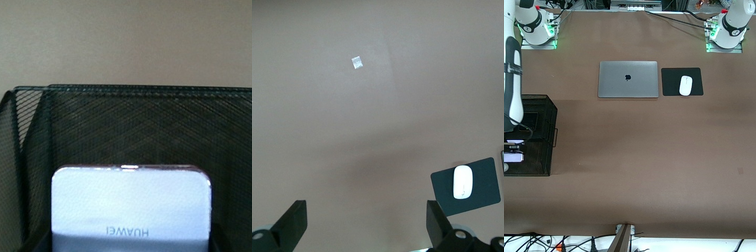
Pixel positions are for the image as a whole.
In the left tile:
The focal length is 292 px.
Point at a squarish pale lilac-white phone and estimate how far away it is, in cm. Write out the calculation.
Pixel: (131, 201)
Opposite edges: (52, 235), (209, 235)
Apparent size = 209 − 52 = 157 px
Physical size ≈ 7.3 cm
Distance from the camera = focal length × physical size ÷ apparent size = 292 × 7.3 ÷ 157 = 13.6 cm
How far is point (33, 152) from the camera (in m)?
0.248
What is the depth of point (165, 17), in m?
0.273
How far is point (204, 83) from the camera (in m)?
0.282
